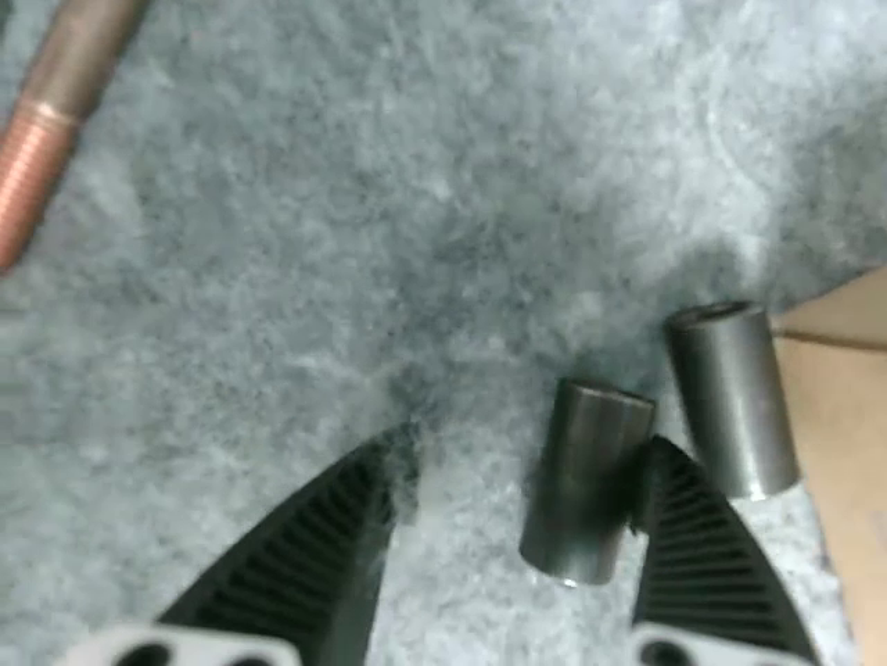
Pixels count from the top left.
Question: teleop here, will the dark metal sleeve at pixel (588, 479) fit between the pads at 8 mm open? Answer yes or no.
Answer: No

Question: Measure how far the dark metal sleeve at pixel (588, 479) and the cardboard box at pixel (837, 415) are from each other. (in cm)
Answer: 4.8 cm

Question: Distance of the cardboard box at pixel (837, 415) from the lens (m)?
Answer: 0.117 m

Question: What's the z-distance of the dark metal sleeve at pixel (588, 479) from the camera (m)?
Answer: 0.115 m

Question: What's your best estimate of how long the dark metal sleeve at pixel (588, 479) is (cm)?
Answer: 3.6 cm

